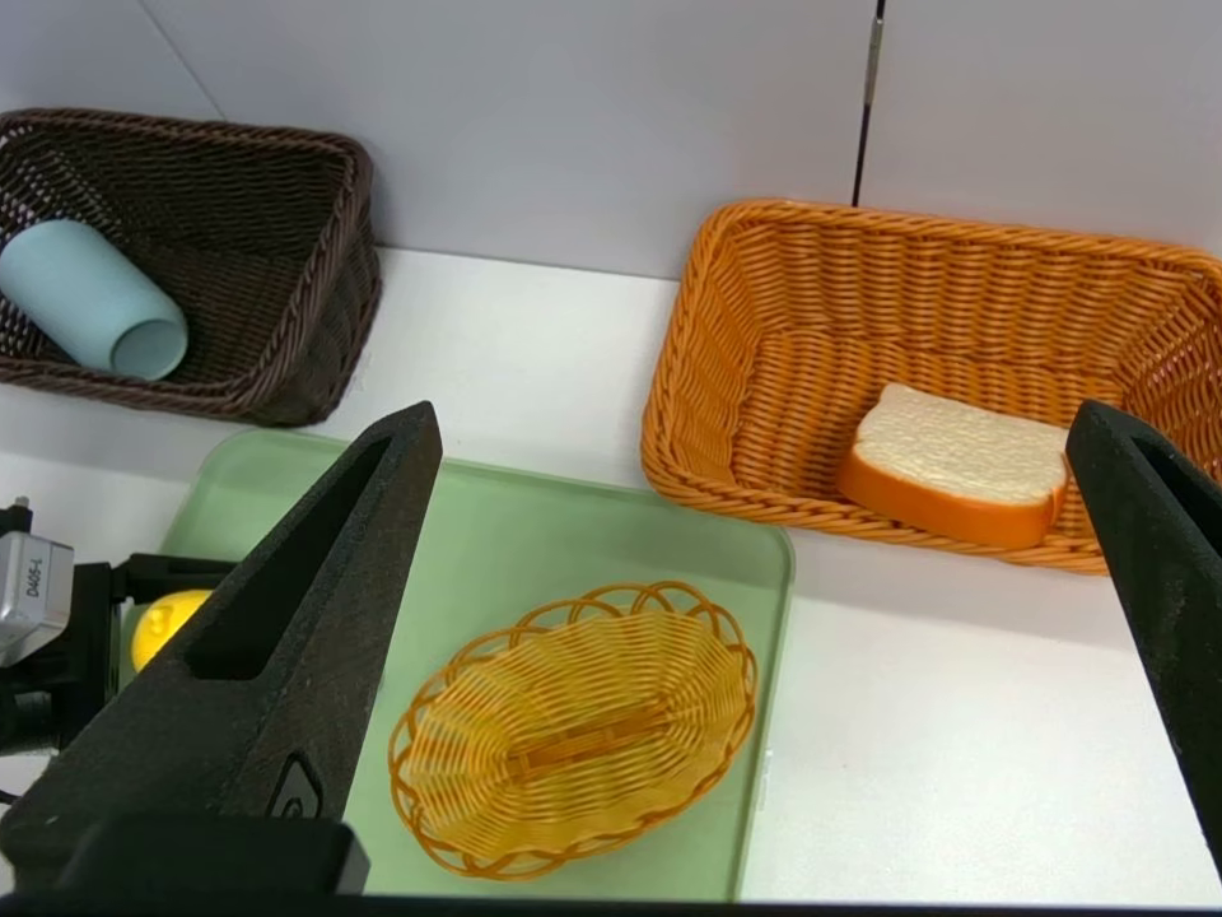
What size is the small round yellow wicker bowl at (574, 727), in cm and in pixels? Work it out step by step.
True span ≈ 18.1 cm
Edges: (401, 818), (744, 642)
Span in pixels = √((744 − 401)² + (818 − 642)²) = 386 px
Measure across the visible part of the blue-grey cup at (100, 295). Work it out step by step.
True span ≈ 6.7 cm
Edges: (56, 343), (130, 263)
Span in pixels = √((130 − 56)² + (343 − 263)²) = 109 px
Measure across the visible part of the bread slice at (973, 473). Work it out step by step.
True span ≈ 9.6 cm
Edges: (855, 442), (1062, 497)
Span in pixels = √((1062 − 855)² + (497 − 442)²) = 214 px
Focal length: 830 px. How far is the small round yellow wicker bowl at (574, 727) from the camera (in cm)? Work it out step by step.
Depth = focal length × true span ÷ span in pixels = 830 × 18.1 ÷ 386 = 38.9 cm
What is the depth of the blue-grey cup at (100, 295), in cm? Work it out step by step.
Depth = focal length × true span ÷ span in pixels = 830 × 6.7 ÷ 109 = 51.0 cm
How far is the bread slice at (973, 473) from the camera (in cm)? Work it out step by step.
Depth = focal length × true span ÷ span in pixels = 830 × 9.6 ÷ 214 = 37.2 cm
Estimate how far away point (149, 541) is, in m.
0.521
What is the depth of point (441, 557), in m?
0.494
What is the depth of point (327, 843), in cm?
5.6
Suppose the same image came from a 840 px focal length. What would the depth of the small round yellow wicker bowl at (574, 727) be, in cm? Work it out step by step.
Depth = focal length × true span ÷ span in pixels = 840 × 18.1 ÷ 386 = 39.4 cm
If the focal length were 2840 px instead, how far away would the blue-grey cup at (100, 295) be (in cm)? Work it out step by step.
Depth = focal length × true span ÷ span in pixels = 2840 × 6.7 ÷ 109 = 174.6 cm
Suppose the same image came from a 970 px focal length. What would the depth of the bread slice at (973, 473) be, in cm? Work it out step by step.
Depth = focal length × true span ÷ span in pixels = 970 × 9.6 ÷ 214 = 43.5 cm
